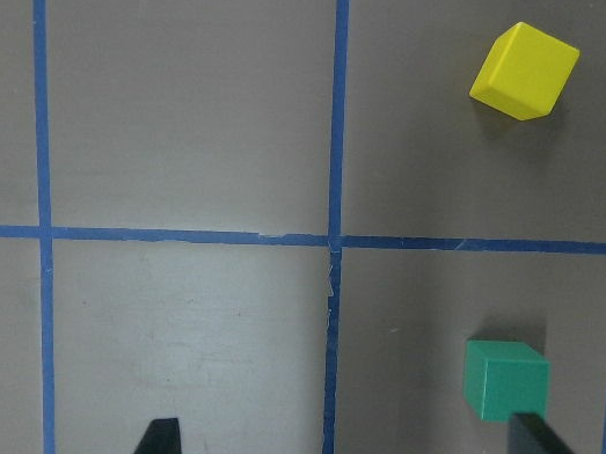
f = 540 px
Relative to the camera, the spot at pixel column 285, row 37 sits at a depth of 42.8 centimetres.
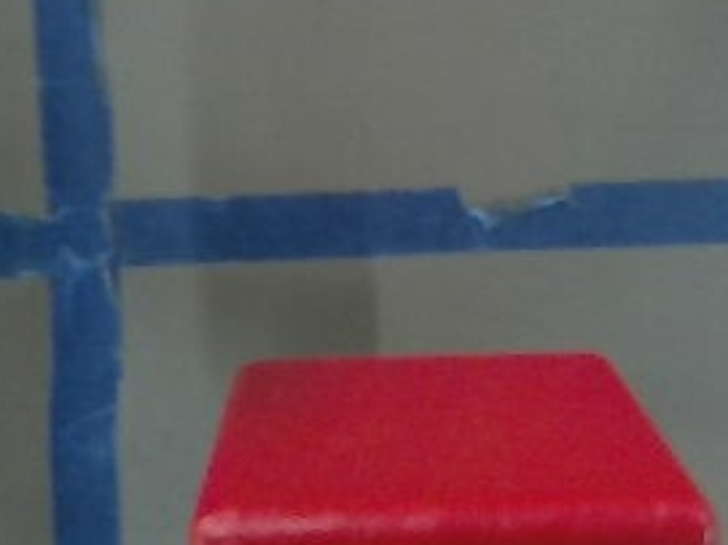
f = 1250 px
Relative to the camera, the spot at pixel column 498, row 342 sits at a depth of 18.8 centimetres.
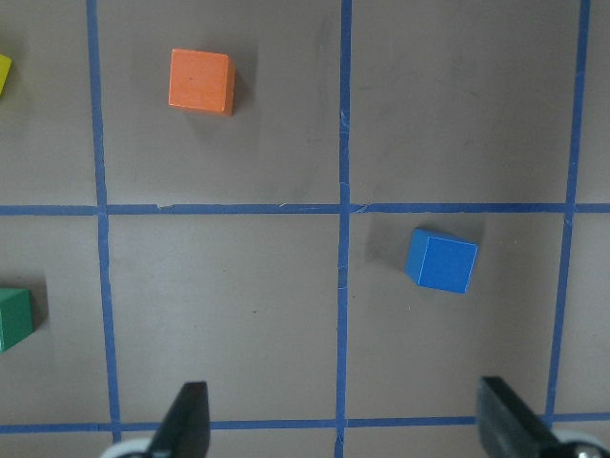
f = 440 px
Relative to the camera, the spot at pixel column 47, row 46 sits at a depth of 42.2 centimetres.
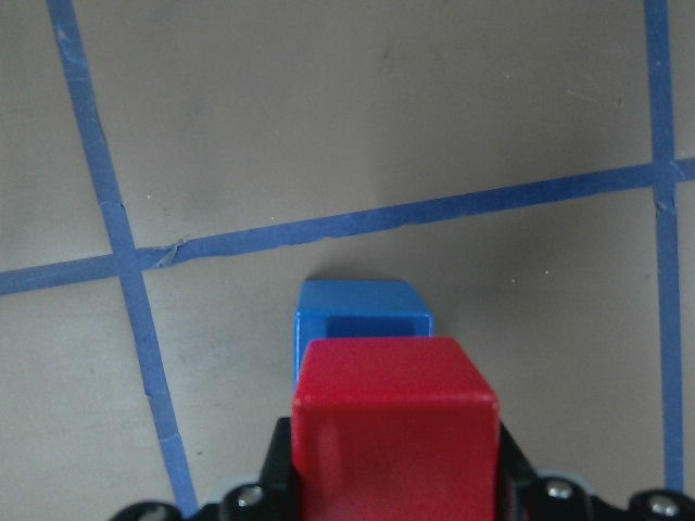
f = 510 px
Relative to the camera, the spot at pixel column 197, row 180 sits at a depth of 21.3 centimetres.
